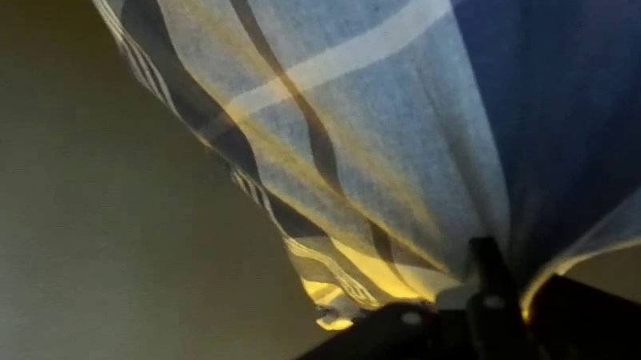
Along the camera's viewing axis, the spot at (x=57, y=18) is 1.69 m out.
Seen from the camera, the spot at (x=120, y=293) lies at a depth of 1.49 m.
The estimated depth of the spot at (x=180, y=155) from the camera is 1.65 m.
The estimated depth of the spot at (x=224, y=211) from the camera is 1.62 m.
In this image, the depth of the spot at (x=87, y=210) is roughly 1.54 m.
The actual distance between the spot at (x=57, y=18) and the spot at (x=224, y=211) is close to 0.67 m.
